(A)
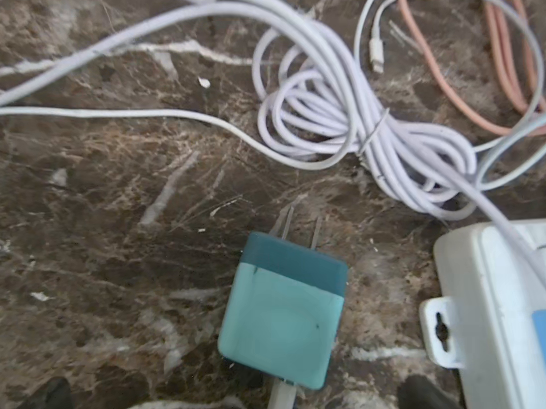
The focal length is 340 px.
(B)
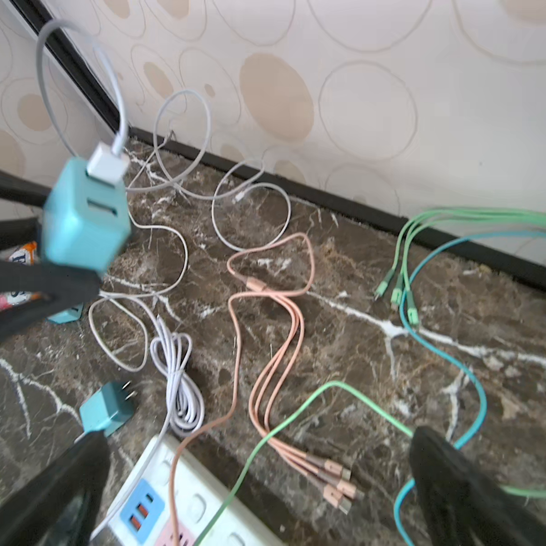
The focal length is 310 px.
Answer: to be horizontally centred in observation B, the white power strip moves right.
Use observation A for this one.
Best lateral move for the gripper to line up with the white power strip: right.
